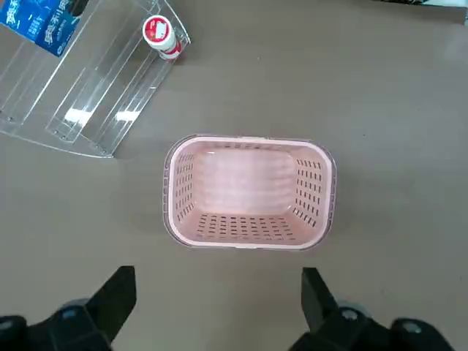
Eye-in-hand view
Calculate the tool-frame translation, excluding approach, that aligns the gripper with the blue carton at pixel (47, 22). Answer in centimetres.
The alignment correction needed for the blue carton at pixel (47, 22) in the tool frame is 25.0 cm left and 23.3 cm up.
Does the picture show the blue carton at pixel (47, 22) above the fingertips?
Yes.
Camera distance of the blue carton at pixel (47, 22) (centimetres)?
The blue carton at pixel (47, 22) sits about 38.1 cm away.
